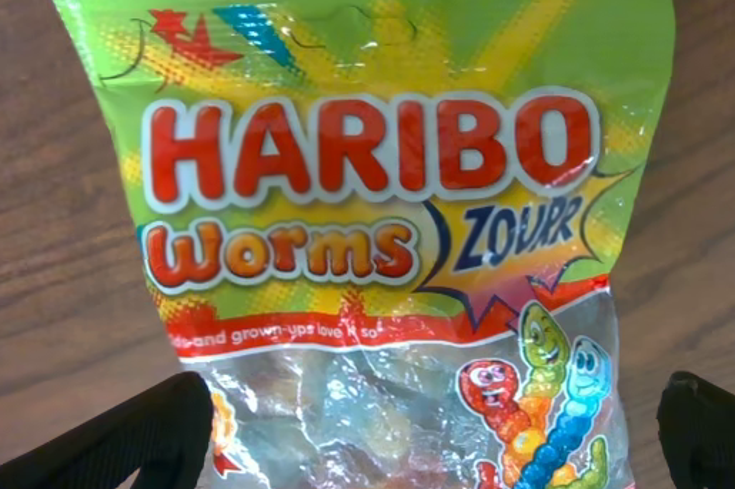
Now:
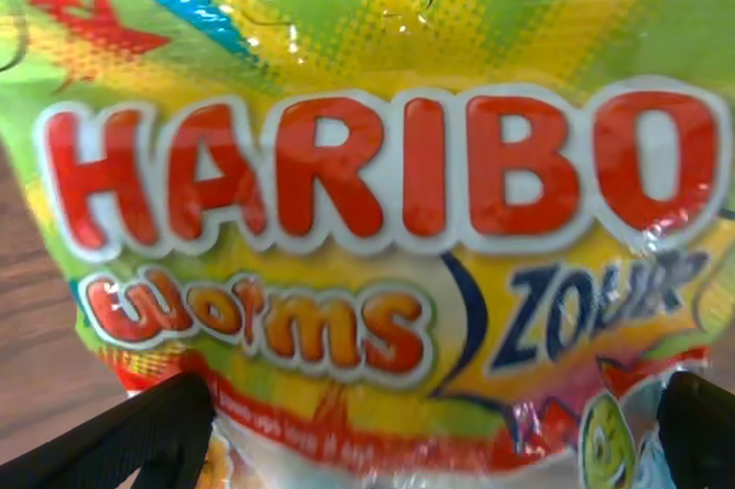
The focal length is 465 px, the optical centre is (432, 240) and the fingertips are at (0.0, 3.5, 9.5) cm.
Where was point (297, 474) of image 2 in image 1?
[321, 363]
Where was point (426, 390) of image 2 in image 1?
[414, 286]
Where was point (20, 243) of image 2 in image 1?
[112, 215]
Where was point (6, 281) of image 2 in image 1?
[99, 244]
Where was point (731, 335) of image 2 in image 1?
[624, 273]
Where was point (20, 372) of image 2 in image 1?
[105, 313]
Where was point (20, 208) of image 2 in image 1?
[114, 190]
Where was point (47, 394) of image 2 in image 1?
[124, 330]
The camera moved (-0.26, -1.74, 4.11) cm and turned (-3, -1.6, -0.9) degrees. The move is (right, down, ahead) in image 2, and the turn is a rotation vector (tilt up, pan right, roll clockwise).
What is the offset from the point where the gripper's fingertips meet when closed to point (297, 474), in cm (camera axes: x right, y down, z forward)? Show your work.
Same point in image 1: (321, 363)
Lens distortion: small
With the camera's turn undone = (321, 363) rotated by (3, 1.6, 0.9) degrees = (334, 335)
Shift in y = 335 - 474 = -139 px
Pixels from centre = 335 - 240 = 95 px
Depth = (focal length * move down - pixels from centre * move ahead) / shift = (465 * (-1.74) - 95 * 4.11) / (-139) = (-809.1 - 390.45) / (-139) = -1199.55 / (-139) = 8.6 cm
Right of the camera = (x - centre x) * depth / focal length = (297 - 432) * 8.6 / 465 = -2.5 cm
Down from the camera = (y - centre y) * depth / focal length = (474 - 240) * 8.6 / 465 = 4.3 cm
Offset = (right, down, depth) - fingertips = (-2.5, 4.3, 8.6) - (0.0, 3.5, 9.5) = (-2.5, 0.8, -0.9) cm
Between the fingers? maybe
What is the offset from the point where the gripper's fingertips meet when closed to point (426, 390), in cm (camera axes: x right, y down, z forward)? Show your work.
Same point in image 1: (414, 286)
Lens distortion: small
With the camera's turn undone = (414, 286) rotated by (3, 1.6, 0.9) degrees = (427, 261)
Shift in y = 261 - 390 = -129 px
Pixels from centre = 261 - 240 = 21 px
Depth = (focal length * move down - pixels from centre * move ahead) / shift = (465 * (-1.74) - 21 * 4.11) / (-129) = (-809.1 - 86.31) / (-129) = -895.41 / (-129) = 6.9 cm
Right of the camera = (x - centre x) * depth / focal length = (426 - 432) * 6.9 / 465 = -0.1 cm
Down from the camera = (y - centre y) * depth / focal length = (390 - 240) * 6.9 / 465 = 2.2 cm
Offset = (right, down, depth) - fingertips = (-0.1, 2.2, 6.9) - (0.0, 3.5, 9.5) = (-0.1, -1.3, -2.6) cm
Between the fingers? no
